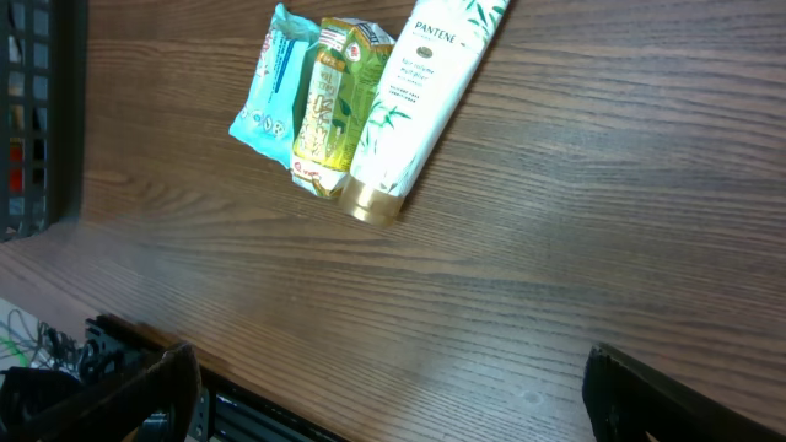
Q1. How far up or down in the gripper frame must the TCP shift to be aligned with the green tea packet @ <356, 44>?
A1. 66 millimetres up

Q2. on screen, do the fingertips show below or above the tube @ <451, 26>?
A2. below

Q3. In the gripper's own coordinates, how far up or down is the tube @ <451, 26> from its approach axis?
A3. 79 millimetres up

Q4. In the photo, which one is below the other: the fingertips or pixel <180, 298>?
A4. the fingertips

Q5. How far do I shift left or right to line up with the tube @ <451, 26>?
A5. 42 millimetres right

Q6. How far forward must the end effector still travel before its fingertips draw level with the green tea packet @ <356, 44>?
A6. approx. 253 millimetres

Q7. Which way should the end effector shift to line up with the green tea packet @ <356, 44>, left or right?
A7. left

